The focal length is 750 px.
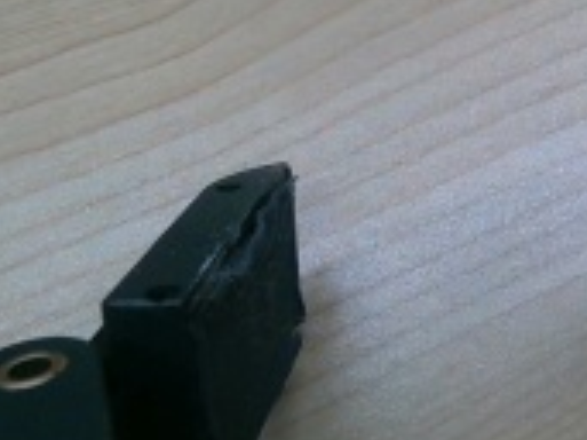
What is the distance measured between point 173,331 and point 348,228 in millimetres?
50

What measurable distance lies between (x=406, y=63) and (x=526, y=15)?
24mm

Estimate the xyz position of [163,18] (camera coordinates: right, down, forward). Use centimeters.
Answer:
(-2.3, -3.7, 14.1)

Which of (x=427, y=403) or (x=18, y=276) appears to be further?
(x=18, y=276)

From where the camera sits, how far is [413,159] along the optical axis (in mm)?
118

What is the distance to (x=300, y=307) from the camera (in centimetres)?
10.8

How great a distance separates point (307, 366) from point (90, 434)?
4.8cm

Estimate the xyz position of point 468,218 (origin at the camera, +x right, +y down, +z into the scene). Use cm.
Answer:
(2.7, 0.0, 11.2)

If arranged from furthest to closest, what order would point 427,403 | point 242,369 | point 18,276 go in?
point 18,276
point 427,403
point 242,369

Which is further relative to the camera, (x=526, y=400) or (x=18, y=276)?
(x=18, y=276)

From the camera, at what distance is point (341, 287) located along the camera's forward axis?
0.11 meters

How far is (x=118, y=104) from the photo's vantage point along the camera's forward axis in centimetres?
13.3

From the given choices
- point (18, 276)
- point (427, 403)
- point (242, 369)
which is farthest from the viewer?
point (18, 276)

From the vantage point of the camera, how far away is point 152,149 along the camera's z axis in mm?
128

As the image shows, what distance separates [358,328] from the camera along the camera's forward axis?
0.352ft

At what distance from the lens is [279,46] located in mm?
133

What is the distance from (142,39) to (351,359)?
7.0cm

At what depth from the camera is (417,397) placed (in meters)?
0.10

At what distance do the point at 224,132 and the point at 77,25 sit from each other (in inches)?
1.50

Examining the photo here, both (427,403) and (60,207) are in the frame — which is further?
(60,207)

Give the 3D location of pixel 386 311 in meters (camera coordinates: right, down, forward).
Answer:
(0.014, 0.013, 0.108)

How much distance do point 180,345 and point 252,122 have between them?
0.208 ft

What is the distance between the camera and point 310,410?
4.08 inches
